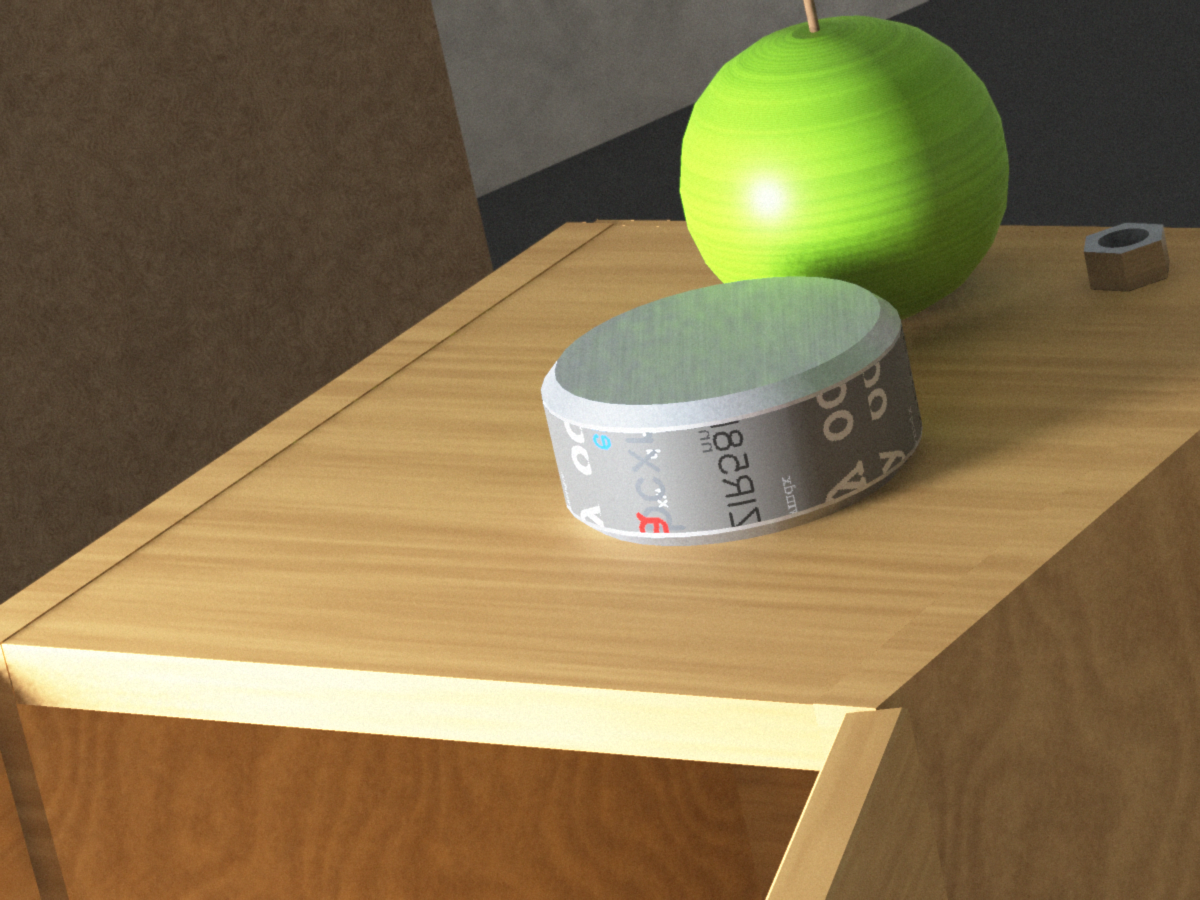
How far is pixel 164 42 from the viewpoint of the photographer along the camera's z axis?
3.893 meters

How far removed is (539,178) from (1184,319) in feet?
14.549

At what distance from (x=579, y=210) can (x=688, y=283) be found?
13.771 ft

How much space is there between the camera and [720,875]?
5.016ft

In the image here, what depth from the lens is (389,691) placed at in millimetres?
1217

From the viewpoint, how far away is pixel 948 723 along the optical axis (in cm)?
116.3

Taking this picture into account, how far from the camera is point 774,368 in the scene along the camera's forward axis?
124.2 cm

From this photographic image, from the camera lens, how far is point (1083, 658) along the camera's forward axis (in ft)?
3.964

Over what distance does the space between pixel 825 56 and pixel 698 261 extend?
119 millimetres

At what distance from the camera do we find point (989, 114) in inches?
52.72

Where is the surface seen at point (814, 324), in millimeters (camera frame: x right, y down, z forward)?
(49, -29, 1263)

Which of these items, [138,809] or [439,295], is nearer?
[138,809]

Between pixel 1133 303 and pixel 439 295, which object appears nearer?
pixel 1133 303

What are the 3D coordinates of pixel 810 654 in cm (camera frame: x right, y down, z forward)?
(4.5, 4.4, 117.5)

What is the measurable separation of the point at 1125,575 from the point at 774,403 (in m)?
0.087

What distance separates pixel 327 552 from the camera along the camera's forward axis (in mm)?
1292

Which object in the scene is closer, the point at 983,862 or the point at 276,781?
the point at 983,862
